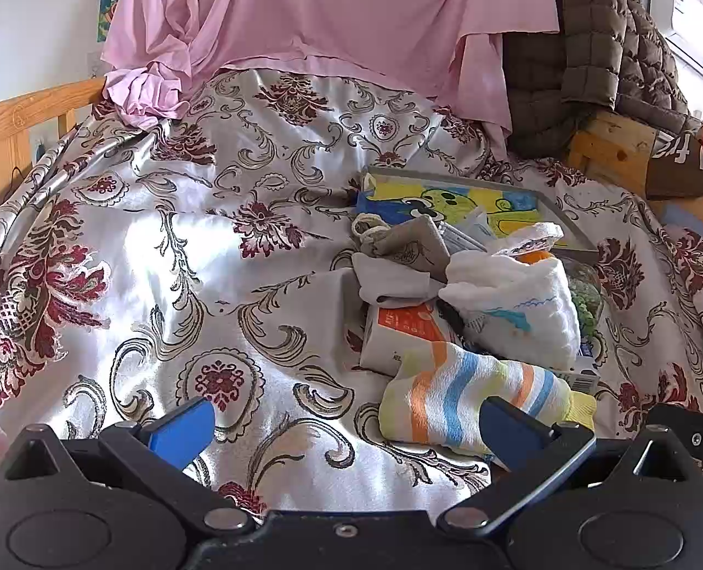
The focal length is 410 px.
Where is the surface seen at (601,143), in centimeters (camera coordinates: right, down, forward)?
(57.2, -33.2, 77.5)

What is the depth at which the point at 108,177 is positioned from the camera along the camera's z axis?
40.2 cm

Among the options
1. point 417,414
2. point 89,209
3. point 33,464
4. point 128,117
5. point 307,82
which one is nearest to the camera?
point 33,464

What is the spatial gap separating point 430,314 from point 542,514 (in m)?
0.310

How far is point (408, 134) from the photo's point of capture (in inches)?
31.15

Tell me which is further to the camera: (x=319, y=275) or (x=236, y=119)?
(x=236, y=119)

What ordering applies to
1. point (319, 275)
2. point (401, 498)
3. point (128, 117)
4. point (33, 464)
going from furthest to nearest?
point (128, 117)
point (319, 275)
point (401, 498)
point (33, 464)

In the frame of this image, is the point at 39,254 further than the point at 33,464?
Yes

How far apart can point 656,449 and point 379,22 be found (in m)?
1.256

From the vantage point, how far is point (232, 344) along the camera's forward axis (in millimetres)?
316

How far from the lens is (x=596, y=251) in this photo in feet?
1.755

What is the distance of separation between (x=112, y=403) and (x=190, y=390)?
2.30 inches

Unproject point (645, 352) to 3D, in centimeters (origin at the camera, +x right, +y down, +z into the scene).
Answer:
(34.9, 7.6, 39.2)

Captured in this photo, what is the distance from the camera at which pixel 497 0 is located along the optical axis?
0.821 m

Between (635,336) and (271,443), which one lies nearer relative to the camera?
(271,443)

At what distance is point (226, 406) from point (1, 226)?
297 mm

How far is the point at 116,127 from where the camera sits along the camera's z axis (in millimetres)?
612

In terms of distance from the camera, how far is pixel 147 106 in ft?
2.421

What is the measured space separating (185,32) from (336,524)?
4.076ft

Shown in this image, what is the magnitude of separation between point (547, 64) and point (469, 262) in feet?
2.659

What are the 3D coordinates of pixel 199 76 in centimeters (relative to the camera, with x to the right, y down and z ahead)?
(-37.9, -53.1, 89.0)

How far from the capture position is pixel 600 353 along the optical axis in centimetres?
37.8

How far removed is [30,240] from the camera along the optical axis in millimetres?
286
